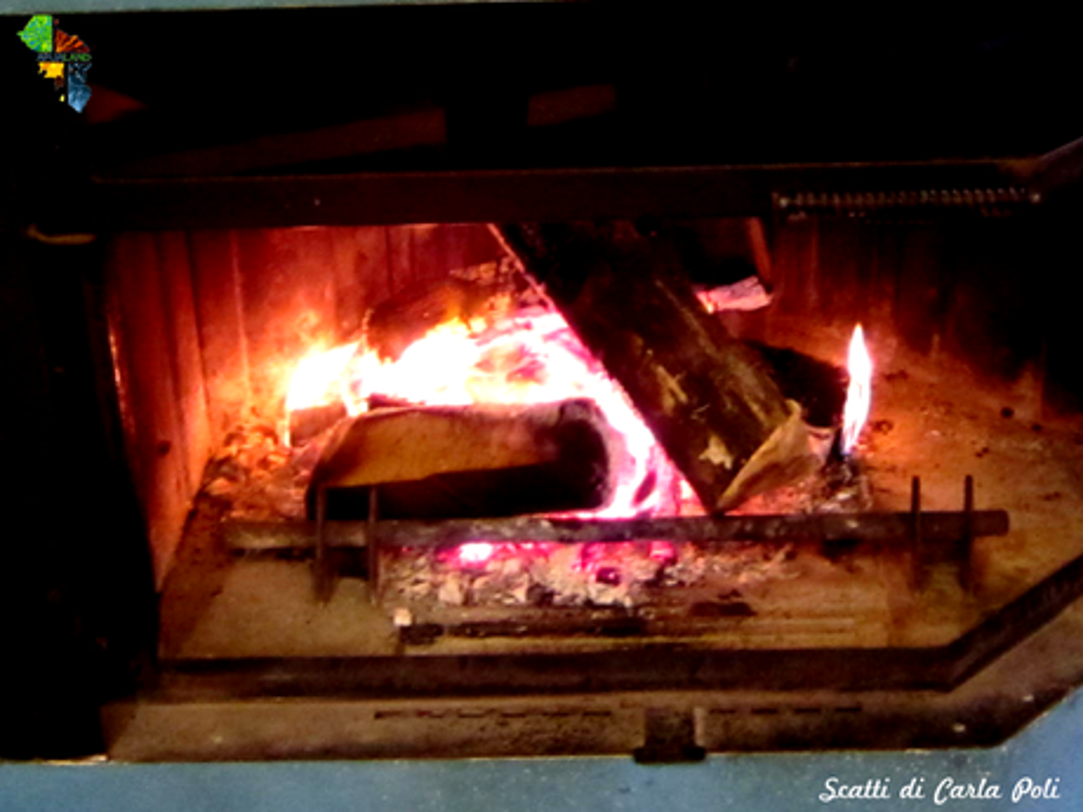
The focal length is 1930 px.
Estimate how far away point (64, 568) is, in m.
1.154
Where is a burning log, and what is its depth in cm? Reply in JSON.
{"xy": [669, 356], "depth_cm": 132.6}
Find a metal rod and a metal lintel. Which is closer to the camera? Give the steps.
Metal rod: pixel (627, 533), depth ≈ 127.6 cm
Metal lintel: pixel (488, 194), depth ≈ 111.3 cm
Compare the depths: 111.3 < 127.6
Answer: metal lintel
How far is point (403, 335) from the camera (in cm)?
149.7
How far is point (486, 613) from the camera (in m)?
1.278
